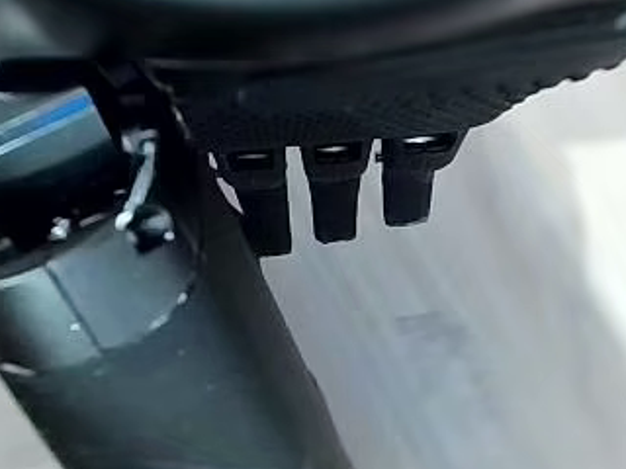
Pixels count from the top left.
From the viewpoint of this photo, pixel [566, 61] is 6.1 cm away.
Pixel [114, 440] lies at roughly 6.5 cm from the camera.
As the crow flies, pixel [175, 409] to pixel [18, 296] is 2.1 cm.
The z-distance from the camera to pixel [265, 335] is 7.5 cm.
